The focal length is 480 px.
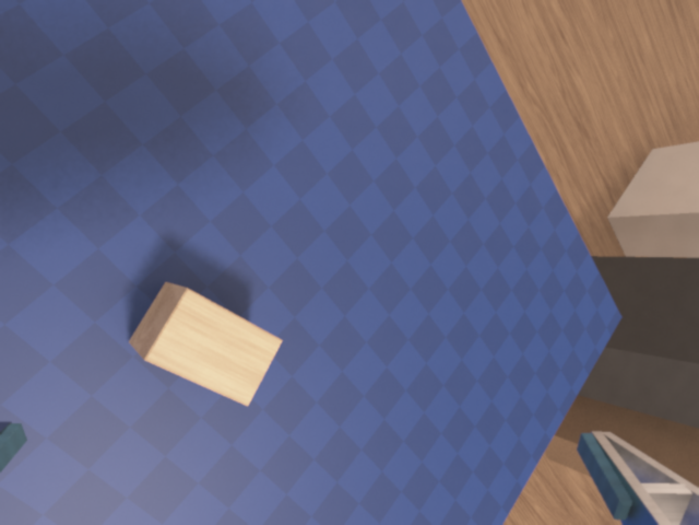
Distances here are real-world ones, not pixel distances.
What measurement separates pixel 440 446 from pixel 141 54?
265 millimetres

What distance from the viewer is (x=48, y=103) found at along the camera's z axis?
0.18 metres

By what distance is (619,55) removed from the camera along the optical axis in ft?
5.88

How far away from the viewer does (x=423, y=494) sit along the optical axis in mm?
291

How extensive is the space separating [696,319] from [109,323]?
1.25m

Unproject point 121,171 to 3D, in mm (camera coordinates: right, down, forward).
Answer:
(-94, -38, 198)

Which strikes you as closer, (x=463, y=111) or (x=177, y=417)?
(x=177, y=417)

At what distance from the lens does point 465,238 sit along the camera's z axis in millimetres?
304

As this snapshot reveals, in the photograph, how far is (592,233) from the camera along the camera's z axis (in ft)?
5.66

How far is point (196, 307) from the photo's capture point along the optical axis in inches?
6.98

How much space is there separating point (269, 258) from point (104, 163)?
81 millimetres

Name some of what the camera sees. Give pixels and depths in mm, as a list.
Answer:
- block (204, 343): 179 mm

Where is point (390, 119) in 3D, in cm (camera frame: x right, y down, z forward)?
(2.3, -8.0, 27.1)

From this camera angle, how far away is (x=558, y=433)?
145.0 centimetres

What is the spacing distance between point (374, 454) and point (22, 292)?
0.623 ft

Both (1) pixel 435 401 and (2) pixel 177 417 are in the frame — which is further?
(1) pixel 435 401

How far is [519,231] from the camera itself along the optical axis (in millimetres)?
332

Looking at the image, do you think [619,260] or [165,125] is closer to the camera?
[165,125]
